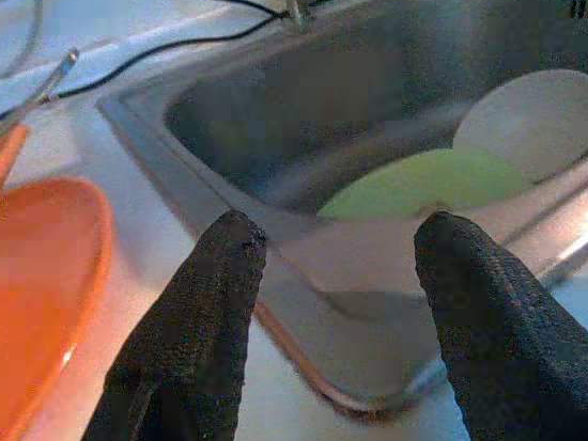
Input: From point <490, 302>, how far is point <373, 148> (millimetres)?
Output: I'd say 519 millimetres.
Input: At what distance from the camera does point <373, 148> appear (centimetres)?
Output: Estimated at 57.2 centimetres.
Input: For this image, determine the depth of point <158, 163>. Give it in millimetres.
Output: Estimated at 280 millimetres.
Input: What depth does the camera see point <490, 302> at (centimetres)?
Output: The depth is 7.0 centimetres.
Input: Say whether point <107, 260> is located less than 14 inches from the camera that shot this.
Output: yes
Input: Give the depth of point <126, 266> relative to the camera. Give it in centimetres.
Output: Around 20.1 centimetres.
